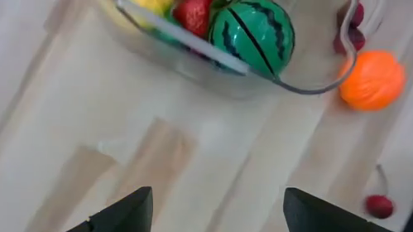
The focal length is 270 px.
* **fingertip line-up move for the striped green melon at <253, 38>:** Right 2.8 cm and up 6.5 cm
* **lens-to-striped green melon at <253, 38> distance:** 17.5 cm
